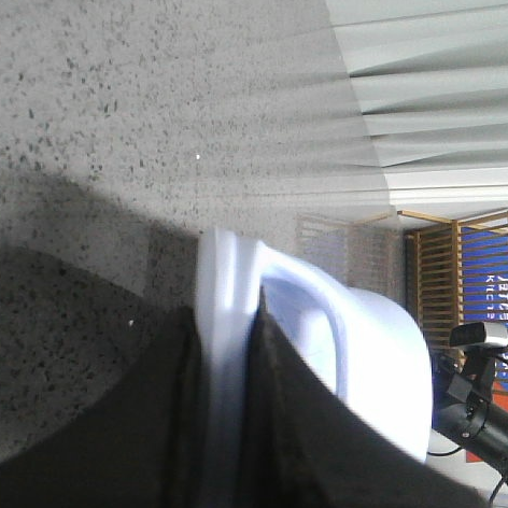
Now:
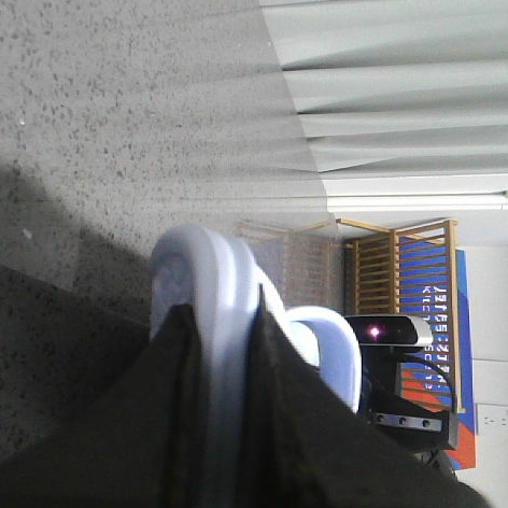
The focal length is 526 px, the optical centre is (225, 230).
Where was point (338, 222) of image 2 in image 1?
[399, 213]
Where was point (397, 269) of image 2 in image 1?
[460, 259]
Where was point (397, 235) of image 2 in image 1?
[459, 225]
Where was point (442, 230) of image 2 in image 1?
[506, 220]
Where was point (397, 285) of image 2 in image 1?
[460, 275]
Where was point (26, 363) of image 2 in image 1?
hidden
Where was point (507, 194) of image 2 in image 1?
out of view
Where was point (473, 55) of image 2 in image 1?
out of view
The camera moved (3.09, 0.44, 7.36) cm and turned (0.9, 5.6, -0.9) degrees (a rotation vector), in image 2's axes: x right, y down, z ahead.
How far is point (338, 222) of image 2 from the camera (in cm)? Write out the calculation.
In image 1: (399, 213)
Lens distortion: small
Without the rotation = (399, 213) rotated by (-0.9, -5.6, 0.9) degrees = (344, 224)
Parallax in x = 344 - 338 = 6 px, too small to triangulate
Depth ≈ 133.7 cm
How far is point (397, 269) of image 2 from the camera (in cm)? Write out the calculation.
In image 1: (460, 259)
Lens distortion: small
Without the rotation = (460, 259) rotated by (-0.9, -5.6, 0.9) degrees = (400, 269)
Parallax in x = 400 - 397 = 3 px, too small to triangulate
Depth ≈ 137.2 cm
